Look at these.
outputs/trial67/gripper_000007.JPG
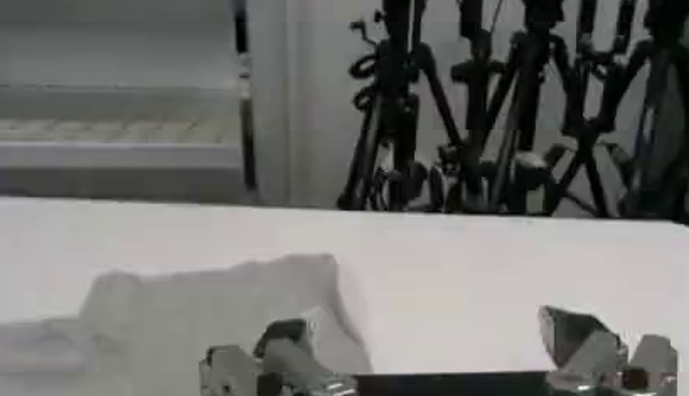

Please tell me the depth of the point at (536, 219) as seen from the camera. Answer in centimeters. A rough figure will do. ~52 centimeters
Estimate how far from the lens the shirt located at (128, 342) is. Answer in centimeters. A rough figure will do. ~37 centimeters
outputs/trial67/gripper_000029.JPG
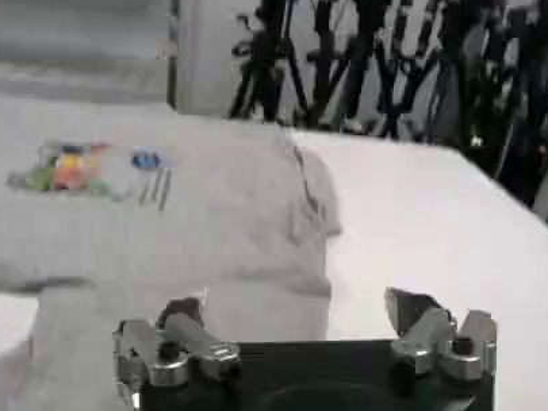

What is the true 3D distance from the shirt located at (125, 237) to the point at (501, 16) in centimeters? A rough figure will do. ~113 centimeters
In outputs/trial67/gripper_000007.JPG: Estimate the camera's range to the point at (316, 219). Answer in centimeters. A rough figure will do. ~53 centimeters
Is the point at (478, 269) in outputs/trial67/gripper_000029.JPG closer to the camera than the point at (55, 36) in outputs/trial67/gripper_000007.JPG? Yes
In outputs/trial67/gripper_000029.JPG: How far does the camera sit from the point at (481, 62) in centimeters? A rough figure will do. ~127 centimeters
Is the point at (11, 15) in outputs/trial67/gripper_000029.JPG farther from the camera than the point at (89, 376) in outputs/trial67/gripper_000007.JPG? Yes
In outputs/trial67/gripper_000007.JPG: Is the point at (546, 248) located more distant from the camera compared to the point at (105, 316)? Yes
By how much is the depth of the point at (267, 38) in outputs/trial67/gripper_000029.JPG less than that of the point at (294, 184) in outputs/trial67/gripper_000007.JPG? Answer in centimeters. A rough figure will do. 38 centimeters
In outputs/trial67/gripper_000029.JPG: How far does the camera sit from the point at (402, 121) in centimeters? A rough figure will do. ~146 centimeters
